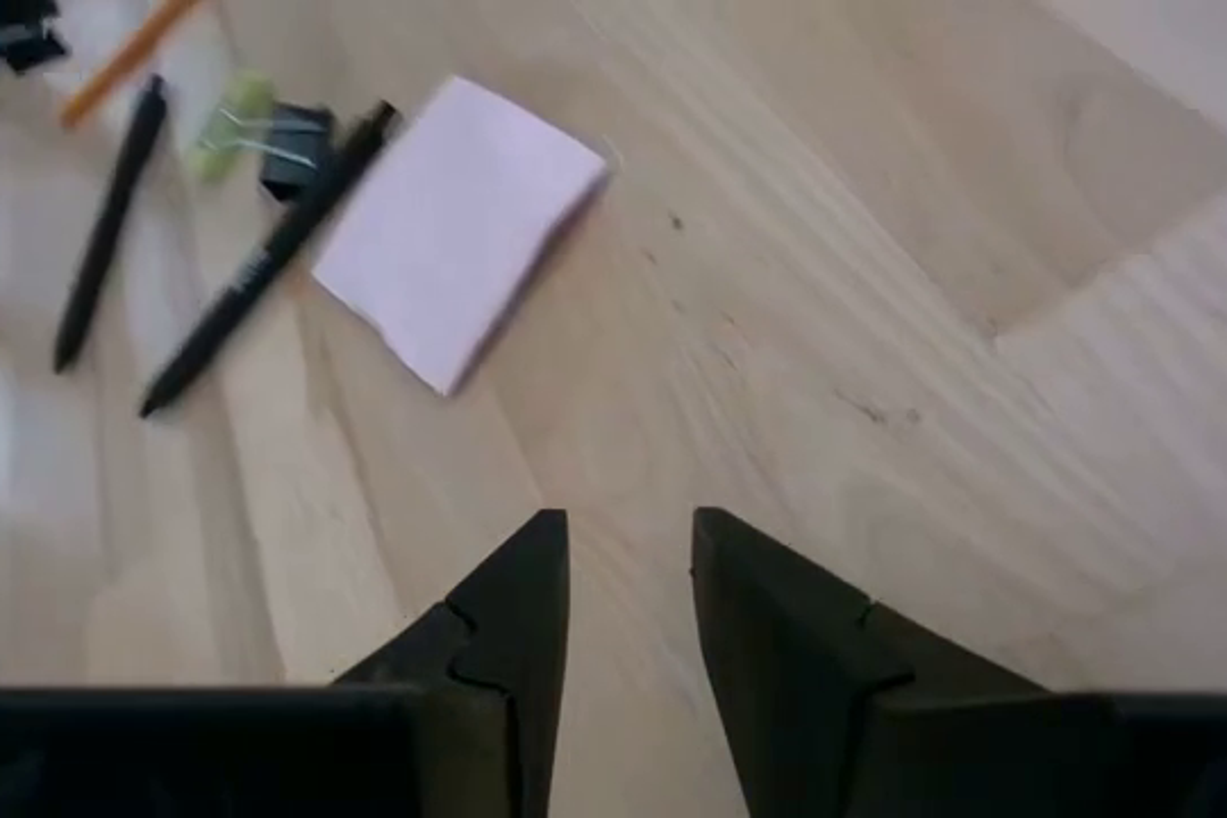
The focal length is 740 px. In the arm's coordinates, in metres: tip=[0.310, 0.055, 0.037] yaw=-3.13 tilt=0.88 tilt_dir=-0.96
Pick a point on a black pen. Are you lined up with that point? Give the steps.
Black pen: at (353, 160)
Going straight down, the gripper lands at: (738, 570)
Error right in the image: about -0.116 m
Error up in the image: about 0.138 m
Image right, in the arm's axes = (cos(yaw), sin(yaw)) = (cos(-3.13), sin(-3.13)) = (-1.000, -0.012)
Image up, in the arm's axes = (-sin(yaw), cos(yaw)) = (0.012, -1.000)
Move = error right * image right + error up * image up = -0.116 * (-1.000, -0.012) + 0.138 * (0.012, -1.000) = (0.118, -0.137) m
New position = tip + move = (0.310, 0.055) + (0.118, -0.137) = (0.428, -0.082) m
Distance to move = sqrt(0.118^2 + (-0.137)^2) = 0.181 m
Lined up (within 0.02 m)? 0.181 >= 0.02, so no
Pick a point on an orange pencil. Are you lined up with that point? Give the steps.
Orange pencil: at (121, 60)
Going straight down, the gripper lands at: (738, 570)
Error right in the image: about -0.301 m
Error up in the image: about 0.274 m
Image right, in the arm's axes = (cos(yaw), sin(yaw)) = (cos(-3.13), sin(-3.13)) = (-1.000, -0.012)
Image up, in the arm's axes = (-sin(yaw), cos(yaw)) = (0.012, -1.000)
Move = error right * image right + error up * image up = -0.301 * (-1.000, -0.012) + 0.274 * (0.012, -1.000) = (0.304, -0.270) m
New position = tip + move = (0.310, 0.055) + (0.304, -0.270) = (0.614, -0.215) m
Distance to move = sqrt(0.304^2 + (-0.270)^2) = 0.407 m
Lined up (within 0.02 m)? 0.407 >= 0.02, so no
